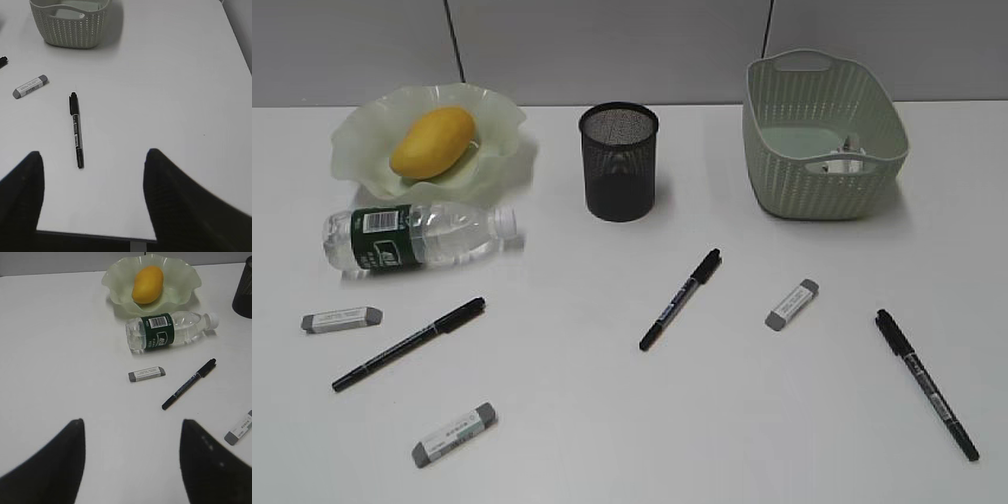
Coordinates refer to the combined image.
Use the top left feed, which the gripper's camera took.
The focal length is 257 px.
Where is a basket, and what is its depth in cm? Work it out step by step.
Position in the image: (71, 23)
Endpoints: (36, 24), (106, 24)
Span in the image = 106 − 36 = 70 px
Actual span ≈ 13.4 cm
Distance from the camera = focal length × actual span / span in the image = 257 × 13.4 / 70 = 49.2 cm
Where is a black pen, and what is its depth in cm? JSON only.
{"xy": [76, 129], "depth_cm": 39.6}
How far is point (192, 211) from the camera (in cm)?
7.2
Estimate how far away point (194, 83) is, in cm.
47.4
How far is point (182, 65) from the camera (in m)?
0.502
